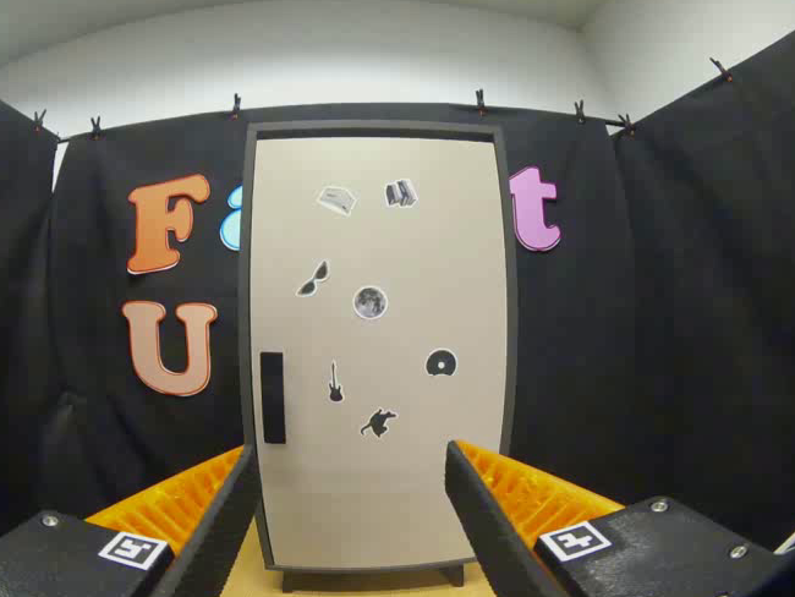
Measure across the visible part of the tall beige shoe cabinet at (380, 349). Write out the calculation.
Physical size ≈ 35.4 cm
Edge pixels: (249, 353), (514, 345)
Size in the image = √((514 − 249)² + (353 − 345)²) = 265 px
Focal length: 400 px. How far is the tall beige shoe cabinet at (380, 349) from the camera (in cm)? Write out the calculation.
Depth = focal length × physical size ÷ size in the image = 400 × 35.4 ÷ 265 = 53.4 cm
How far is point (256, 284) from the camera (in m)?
0.509
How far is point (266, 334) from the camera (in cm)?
50.4
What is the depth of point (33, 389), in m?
0.836
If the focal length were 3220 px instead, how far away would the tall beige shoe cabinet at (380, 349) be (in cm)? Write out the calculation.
Depth = focal length × physical size ÷ size in the image = 3220 × 35.4 ÷ 265 = 430.1 cm
